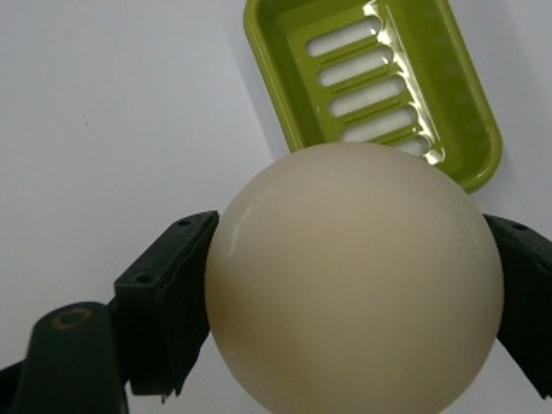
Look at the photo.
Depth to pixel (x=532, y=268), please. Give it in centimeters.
Approx. 7 cm.
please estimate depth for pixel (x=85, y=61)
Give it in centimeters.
Approx. 22 cm.
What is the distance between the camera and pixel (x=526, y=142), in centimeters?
Approx. 19 cm.
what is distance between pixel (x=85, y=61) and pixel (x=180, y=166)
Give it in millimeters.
Approx. 83 mm.
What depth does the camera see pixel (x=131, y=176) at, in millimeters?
Approx. 220 mm.
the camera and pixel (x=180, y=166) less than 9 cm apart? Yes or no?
No.
